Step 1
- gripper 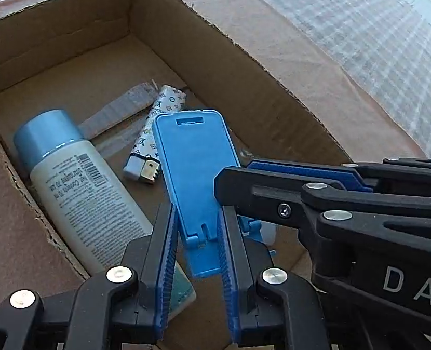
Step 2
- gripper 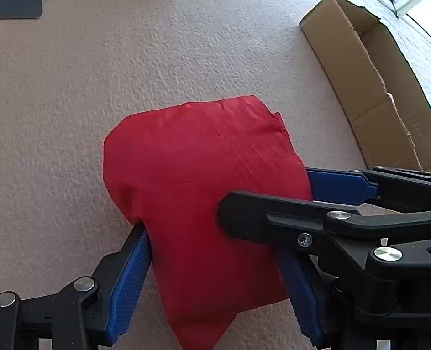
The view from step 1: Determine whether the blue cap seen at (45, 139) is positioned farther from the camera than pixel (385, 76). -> no
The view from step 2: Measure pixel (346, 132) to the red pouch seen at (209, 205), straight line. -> about 23.8 cm
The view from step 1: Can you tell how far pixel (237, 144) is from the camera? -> about 23.9 cm
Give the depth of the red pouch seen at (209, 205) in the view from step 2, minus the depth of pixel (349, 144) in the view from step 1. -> -19.5 cm
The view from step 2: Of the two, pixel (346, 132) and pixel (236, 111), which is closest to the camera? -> pixel (236, 111)
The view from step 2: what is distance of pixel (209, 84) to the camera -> about 21.2 cm
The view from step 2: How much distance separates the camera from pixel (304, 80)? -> about 27.5 cm
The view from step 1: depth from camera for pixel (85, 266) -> about 14.7 cm
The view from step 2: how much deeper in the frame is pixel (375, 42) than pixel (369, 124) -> about 9.6 cm
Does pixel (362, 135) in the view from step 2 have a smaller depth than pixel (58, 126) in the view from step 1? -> no
